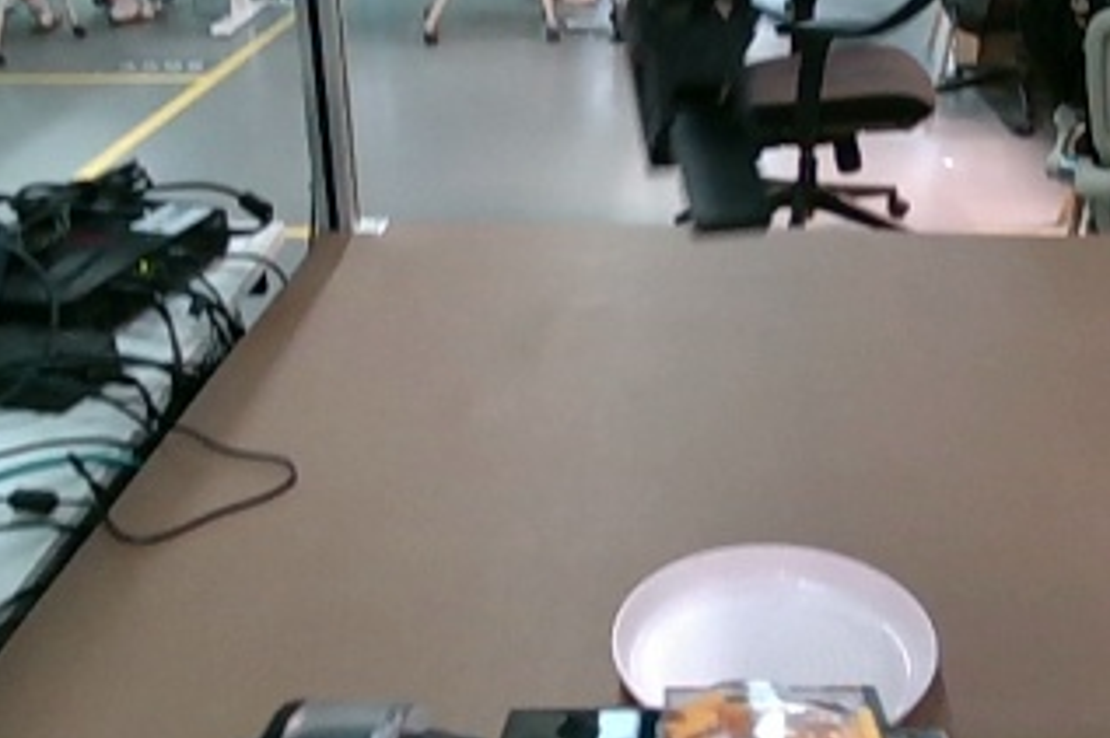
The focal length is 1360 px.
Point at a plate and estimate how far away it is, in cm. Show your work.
Pixel: (740, 613)
Opposite edges: (618, 619), (932, 636)
Size in pixels = √((932 − 618)² + (636 − 619)²) = 314 px
Real size ≈ 18.7 cm
Depth = focal length × real size ÷ size in pixels = 1360 × 18.7 ÷ 314 = 81.0 cm
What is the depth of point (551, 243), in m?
1.496
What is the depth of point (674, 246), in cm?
148.4
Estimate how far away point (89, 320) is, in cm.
127.1
